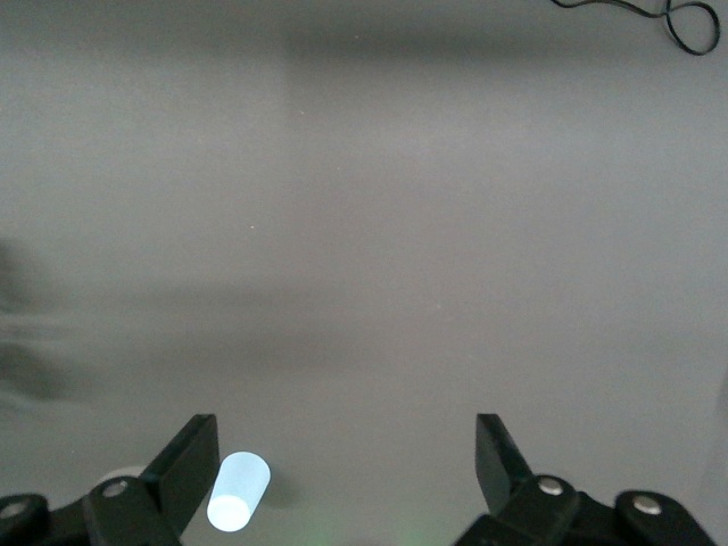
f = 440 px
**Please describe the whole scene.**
A plain grey surface fills most of the view, with two black gripper fingers reaching in from the bottom corners. A pale, bluish-white cylinder lies beside the left finger, and a thin black cord curls into a loop at the top right.

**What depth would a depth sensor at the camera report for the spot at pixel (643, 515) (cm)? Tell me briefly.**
9.2 cm.

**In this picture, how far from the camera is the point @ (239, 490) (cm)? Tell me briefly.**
59.3 cm from the camera.

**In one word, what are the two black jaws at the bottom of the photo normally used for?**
Gripping

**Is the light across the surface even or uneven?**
Uneven, with soft shadows

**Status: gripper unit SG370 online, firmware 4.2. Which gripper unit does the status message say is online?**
The gripper unit that is online is SG370.

